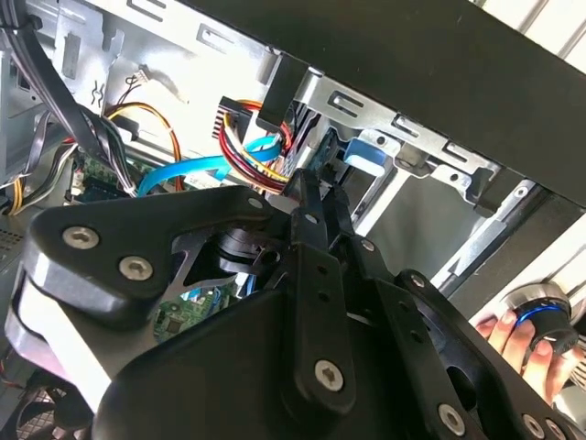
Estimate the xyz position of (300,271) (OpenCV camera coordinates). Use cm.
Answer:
(0.2, 1.3, 8.7)

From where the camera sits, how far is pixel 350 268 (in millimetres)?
117

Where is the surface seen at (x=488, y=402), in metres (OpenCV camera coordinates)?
(0.047, 0.044, 0.085)

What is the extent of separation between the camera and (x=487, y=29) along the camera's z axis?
10.5 centimetres

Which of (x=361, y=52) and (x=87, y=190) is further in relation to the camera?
(x=87, y=190)

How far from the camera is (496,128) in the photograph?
120 mm

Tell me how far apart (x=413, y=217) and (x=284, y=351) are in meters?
0.20

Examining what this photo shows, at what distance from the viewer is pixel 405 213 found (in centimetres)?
25.9

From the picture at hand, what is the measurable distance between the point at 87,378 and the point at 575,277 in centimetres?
47.3

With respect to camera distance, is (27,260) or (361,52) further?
(361,52)

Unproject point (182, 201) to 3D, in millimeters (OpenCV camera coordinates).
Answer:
(-28, -5, 95)

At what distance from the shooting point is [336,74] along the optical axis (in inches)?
4.42

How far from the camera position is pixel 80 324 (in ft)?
0.21

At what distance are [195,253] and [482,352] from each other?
0.08m

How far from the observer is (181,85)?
284 millimetres

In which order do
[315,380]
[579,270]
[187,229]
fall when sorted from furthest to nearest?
[579,270]
[187,229]
[315,380]

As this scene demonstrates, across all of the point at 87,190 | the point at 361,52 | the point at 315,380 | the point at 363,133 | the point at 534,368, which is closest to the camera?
the point at 315,380

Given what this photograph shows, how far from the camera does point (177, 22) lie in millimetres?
109

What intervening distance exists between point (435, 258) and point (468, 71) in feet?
0.40

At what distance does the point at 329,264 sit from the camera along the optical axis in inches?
3.73

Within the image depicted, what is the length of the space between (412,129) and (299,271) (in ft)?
0.23

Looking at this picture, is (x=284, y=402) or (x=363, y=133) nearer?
(x=284, y=402)

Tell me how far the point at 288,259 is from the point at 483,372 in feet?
0.19
